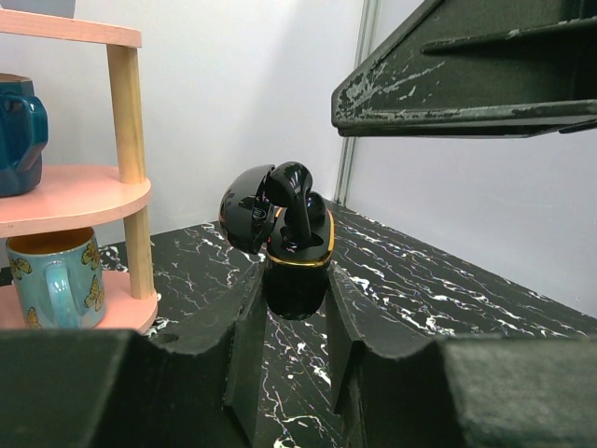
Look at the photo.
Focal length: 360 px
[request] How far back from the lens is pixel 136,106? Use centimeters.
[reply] About 40.7 centimeters
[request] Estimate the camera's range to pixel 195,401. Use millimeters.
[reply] About 55 millimeters
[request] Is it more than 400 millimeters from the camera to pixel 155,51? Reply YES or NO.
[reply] YES
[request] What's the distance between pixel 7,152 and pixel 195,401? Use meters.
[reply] About 0.396 meters
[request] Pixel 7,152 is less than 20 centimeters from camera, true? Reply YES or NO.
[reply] NO
